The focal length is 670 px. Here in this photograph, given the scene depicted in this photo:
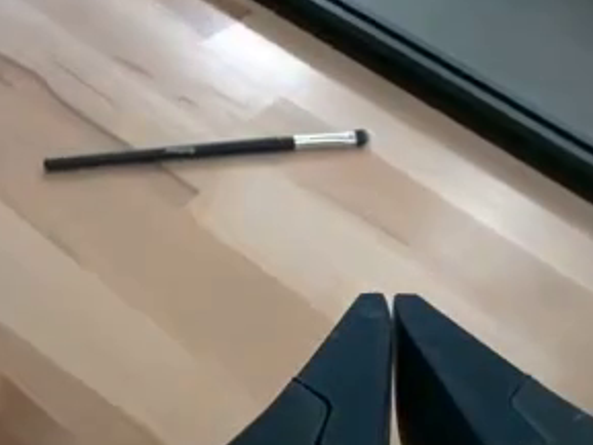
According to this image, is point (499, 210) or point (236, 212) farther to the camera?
point (499, 210)

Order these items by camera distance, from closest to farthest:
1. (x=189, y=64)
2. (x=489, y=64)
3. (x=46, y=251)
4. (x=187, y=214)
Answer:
1. (x=46, y=251)
2. (x=187, y=214)
3. (x=189, y=64)
4. (x=489, y=64)

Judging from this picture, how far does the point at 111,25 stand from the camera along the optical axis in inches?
13.29

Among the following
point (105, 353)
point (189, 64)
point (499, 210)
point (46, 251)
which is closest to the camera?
point (105, 353)

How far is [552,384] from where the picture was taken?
9.59 inches

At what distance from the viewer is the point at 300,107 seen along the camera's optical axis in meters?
0.32

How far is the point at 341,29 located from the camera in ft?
1.15

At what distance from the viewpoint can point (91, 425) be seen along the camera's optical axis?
0.21 metres

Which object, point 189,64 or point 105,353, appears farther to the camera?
point 189,64

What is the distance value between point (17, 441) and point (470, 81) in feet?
0.84

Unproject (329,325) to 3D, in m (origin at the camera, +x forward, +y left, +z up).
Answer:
(0.246, -0.012, -0.037)

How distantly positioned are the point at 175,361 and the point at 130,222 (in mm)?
63

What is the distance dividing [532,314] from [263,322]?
0.11 m

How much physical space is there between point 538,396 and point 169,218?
211 millimetres

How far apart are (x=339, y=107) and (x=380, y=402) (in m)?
0.27

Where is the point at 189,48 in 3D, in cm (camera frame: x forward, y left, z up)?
(33.6, 5.3, 8.7)

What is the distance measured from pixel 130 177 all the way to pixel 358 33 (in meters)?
0.15

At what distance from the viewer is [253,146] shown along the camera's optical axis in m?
0.29

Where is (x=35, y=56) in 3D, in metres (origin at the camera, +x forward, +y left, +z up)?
(0.314, 0.119, 0.077)

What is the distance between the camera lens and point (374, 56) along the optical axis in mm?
346

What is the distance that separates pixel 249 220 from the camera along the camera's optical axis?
0.27 metres

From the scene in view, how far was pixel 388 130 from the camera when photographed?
0.32 metres

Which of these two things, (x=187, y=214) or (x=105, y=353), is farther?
(x=187, y=214)
